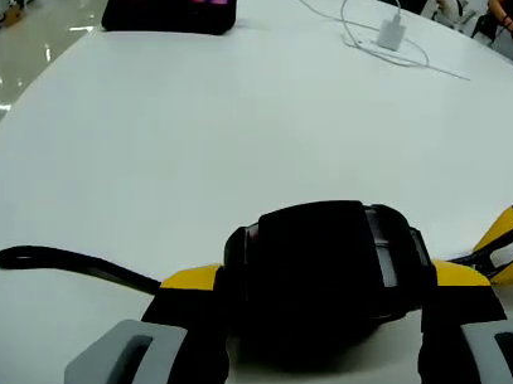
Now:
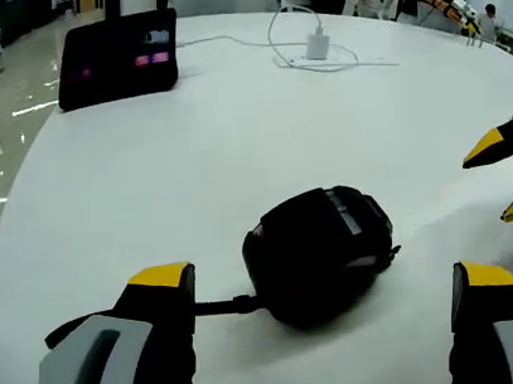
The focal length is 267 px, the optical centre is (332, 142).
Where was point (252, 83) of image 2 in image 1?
[312, 52]
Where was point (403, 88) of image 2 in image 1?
[469, 106]
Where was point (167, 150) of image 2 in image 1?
[194, 95]
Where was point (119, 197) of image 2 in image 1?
[124, 129]
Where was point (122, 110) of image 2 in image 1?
[165, 42]
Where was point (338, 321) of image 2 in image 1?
[320, 355]
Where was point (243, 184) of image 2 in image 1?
[266, 157]
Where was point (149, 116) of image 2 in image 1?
[190, 55]
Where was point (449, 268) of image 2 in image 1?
hidden
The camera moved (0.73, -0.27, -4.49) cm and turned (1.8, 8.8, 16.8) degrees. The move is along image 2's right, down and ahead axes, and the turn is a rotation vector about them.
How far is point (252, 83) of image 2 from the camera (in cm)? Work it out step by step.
In image 1: (312, 52)
Lens distortion: small
With the camera's turn undone = (312, 52) rotated by (-1.8, -8.8, -16.8) degrees = (246, 74)
Disparity in y = 74 − 83 = -9 px, too small to triangulate
Depth by eye ≈ 41.6 cm
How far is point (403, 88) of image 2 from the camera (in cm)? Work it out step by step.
In image 1: (469, 106)
Lens distortion: too large to triangulate
Depth by eye ≈ 50.0 cm
